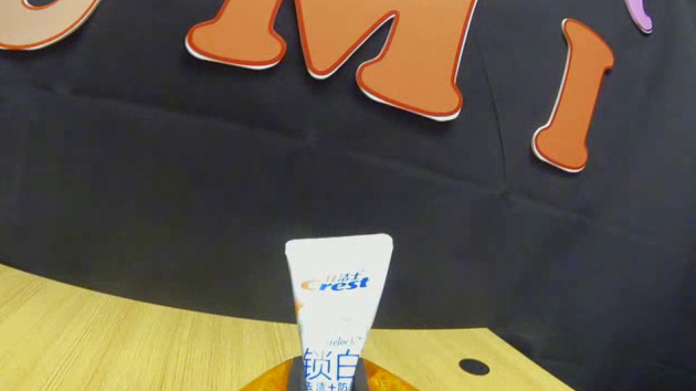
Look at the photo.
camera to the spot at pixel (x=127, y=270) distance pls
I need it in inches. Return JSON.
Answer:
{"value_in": 17.1}
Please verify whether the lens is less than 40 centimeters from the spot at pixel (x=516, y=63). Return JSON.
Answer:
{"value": false}
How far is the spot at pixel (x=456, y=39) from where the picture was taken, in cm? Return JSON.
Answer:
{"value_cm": 46.2}
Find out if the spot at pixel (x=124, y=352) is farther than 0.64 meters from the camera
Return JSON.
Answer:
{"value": false}
